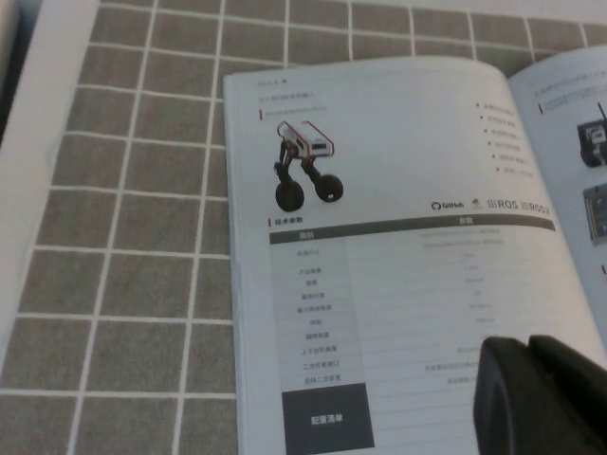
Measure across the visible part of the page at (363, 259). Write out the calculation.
True size ≈ 21.5 cm
Opposite edges: (233, 265), (566, 251)
Size in pixels = √((566 - 233)² + (265 - 251)²) = 333 px
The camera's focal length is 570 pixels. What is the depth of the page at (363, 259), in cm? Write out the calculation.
Depth = focal length × true size / size in pixels = 570 × 21.5 / 333 = 36.8 cm
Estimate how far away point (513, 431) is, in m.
0.088
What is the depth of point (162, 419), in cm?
29.7
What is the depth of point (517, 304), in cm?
34.0
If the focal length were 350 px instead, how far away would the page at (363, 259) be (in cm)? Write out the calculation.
Depth = focal length × true size / size in pixels = 350 × 21.5 / 333 = 22.6 cm
